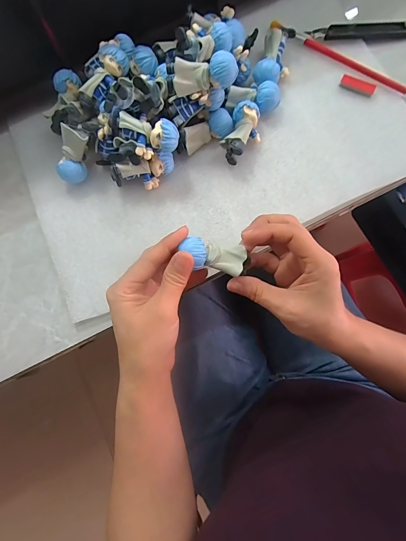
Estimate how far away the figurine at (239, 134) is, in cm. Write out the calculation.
Endpoints: (256, 104), (230, 164)
Actual size: about 6.8 cm
Size in the image = sqrt((256 - 230)^2 + (164 - 104)^2) = 65 px
Focal length: about 310 px
Distance from the camera = focal length * actual size / size in the image = 310 * 6.8 / 65 = 32.4 cm
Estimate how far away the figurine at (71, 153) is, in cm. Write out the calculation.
Endpoints: (75, 129), (70, 184)
Actual size: about 5.6 cm
Size in the image = sqrt((75 - 70)^2 + (184 - 129)^2) = 55 px
Distance from the camera = focal length * actual size / size in the image = 310 * 5.6 / 55 = 31.6 cm
